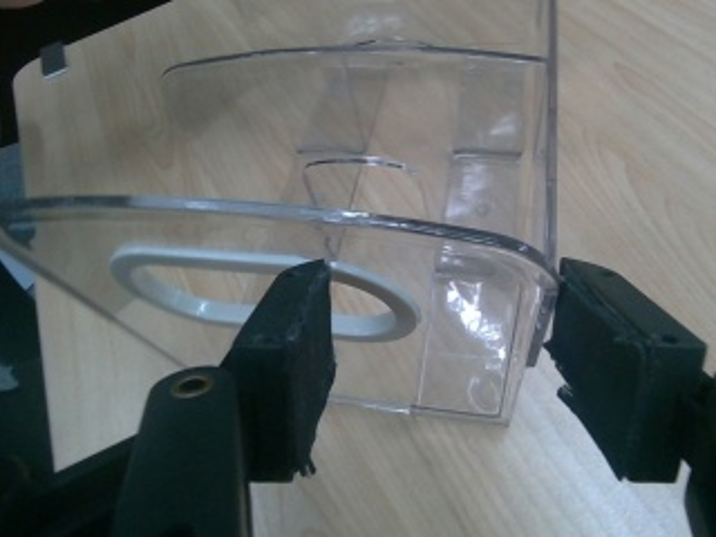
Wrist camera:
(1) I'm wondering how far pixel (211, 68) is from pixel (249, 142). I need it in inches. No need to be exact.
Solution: 4 in.
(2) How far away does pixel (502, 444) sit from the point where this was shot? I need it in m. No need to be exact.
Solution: 0.20 m.
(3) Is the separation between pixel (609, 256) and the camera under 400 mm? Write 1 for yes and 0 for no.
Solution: 1
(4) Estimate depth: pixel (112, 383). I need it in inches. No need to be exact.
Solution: 10 in.
